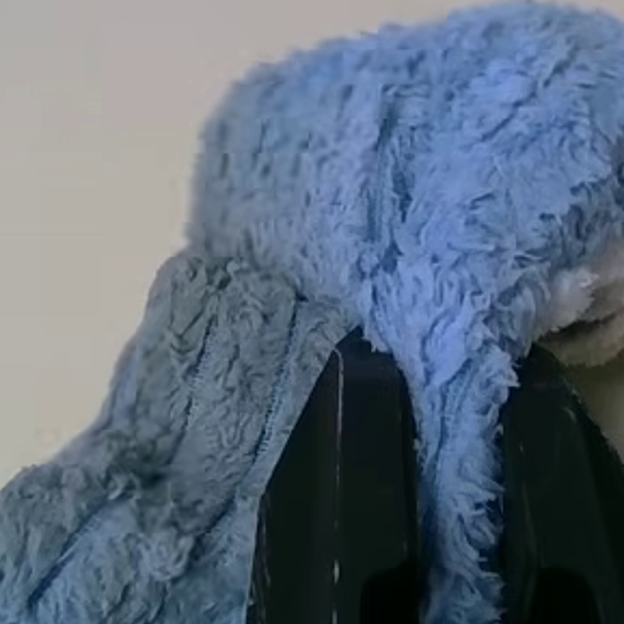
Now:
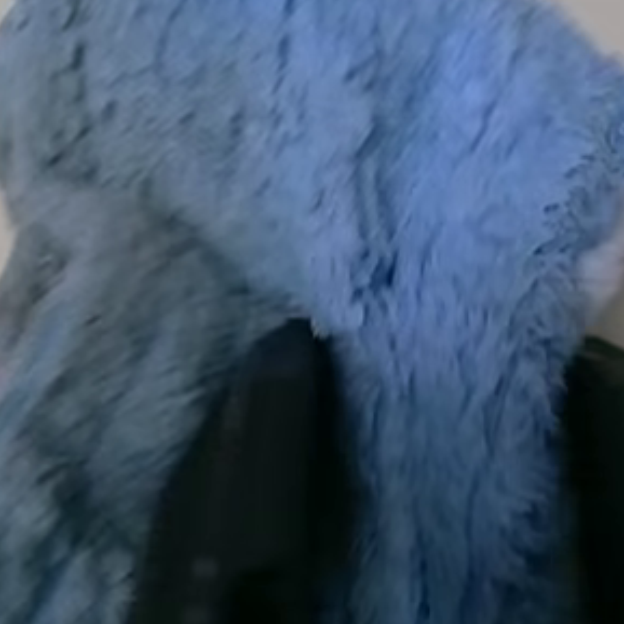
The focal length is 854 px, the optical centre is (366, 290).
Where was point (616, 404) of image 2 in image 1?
on the gripper
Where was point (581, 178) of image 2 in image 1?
moved
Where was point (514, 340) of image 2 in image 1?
moved
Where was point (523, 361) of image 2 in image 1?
moved
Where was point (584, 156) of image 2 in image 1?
moved
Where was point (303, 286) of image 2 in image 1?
moved
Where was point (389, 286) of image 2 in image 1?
moved
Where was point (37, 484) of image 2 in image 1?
moved
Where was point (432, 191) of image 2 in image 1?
moved
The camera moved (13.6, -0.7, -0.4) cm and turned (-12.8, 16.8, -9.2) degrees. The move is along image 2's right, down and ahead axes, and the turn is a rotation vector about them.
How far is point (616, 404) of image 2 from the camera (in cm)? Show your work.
Match in image 1: it moves with the camera, so can't triangulate
Depth by eye ≈ 10.4 cm
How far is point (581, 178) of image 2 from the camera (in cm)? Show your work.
Match in image 1: it moved, so can't triangulate
Depth by eye ≈ 11.5 cm
